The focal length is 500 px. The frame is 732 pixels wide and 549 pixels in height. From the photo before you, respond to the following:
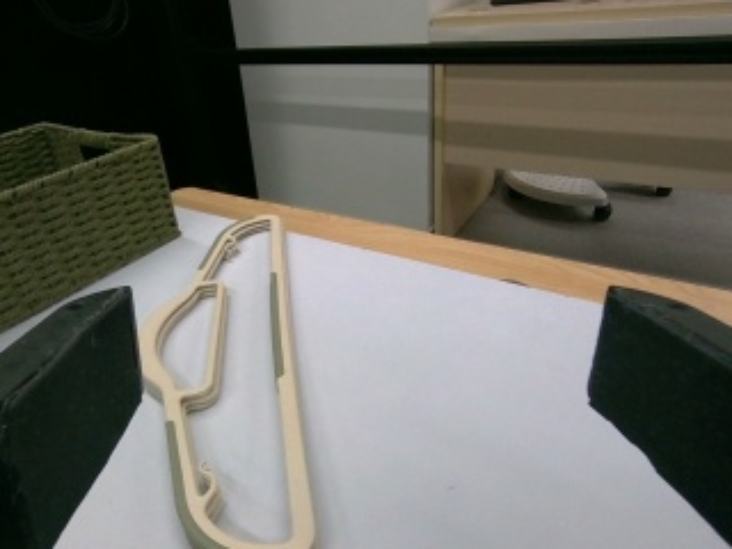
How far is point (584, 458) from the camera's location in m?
0.299

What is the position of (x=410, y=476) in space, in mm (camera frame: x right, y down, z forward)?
(25, 118, 292)

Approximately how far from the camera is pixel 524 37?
1.271 metres

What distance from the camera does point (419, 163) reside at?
159.2 centimetres

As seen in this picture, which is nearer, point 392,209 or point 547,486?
point 547,486

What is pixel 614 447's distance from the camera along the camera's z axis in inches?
11.98

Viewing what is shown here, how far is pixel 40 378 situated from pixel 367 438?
10.81 inches

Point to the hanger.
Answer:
(234, 378)

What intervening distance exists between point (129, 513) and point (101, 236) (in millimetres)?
316

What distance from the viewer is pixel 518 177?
6.419ft

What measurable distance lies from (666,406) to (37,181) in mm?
504

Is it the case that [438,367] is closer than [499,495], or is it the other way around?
[499,495]

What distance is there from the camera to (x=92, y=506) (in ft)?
0.913

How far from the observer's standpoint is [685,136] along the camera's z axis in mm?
1250

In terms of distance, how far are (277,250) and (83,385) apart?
17.88 inches

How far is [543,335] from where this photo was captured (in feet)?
1.291

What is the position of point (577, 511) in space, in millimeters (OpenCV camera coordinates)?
(110, 124, 271)

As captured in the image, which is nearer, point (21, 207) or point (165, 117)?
point (21, 207)
